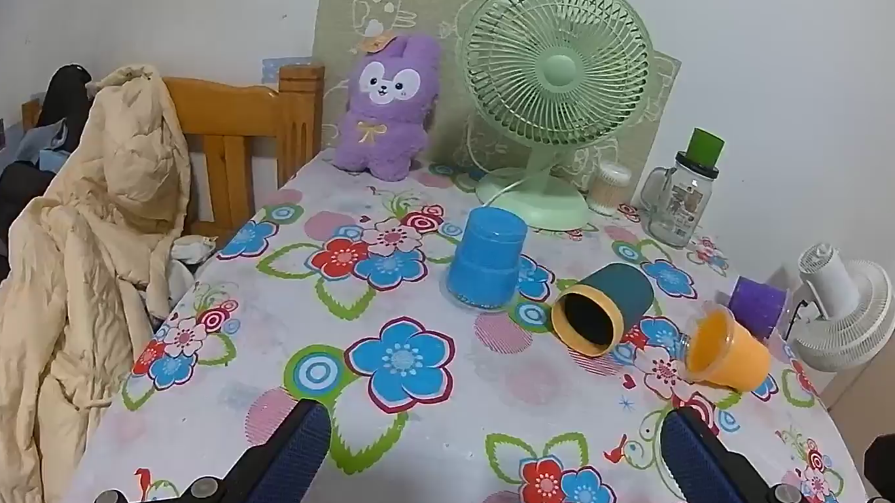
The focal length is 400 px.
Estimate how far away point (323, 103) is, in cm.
58.3
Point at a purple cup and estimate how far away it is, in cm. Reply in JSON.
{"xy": [755, 305], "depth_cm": 42.9}
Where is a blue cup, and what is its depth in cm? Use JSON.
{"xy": [482, 272], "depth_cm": 35.0}
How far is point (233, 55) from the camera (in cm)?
50.6
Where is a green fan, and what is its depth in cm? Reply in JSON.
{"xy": [555, 57], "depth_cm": 37.0}
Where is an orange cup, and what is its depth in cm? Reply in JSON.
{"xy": [722, 352], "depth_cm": 31.7}
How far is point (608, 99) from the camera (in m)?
0.404
